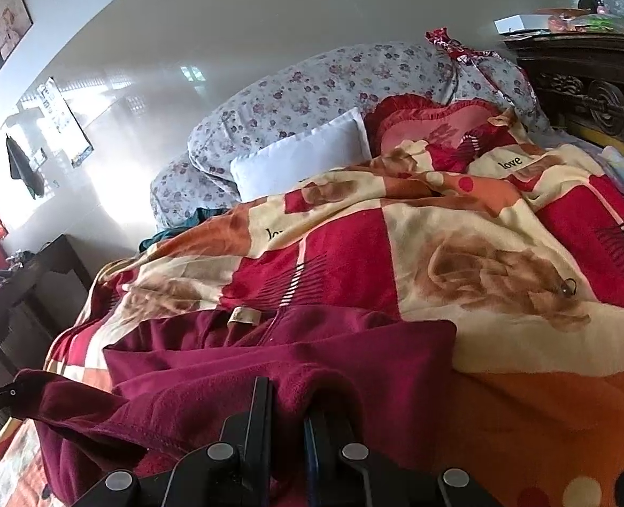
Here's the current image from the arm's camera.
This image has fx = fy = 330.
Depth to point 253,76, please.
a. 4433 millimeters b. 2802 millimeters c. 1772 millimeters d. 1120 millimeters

d

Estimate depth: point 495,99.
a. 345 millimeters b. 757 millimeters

b

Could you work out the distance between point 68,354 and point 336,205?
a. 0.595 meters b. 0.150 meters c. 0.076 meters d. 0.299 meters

a

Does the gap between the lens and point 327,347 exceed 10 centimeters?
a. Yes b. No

a

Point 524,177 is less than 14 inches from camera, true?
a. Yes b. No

b

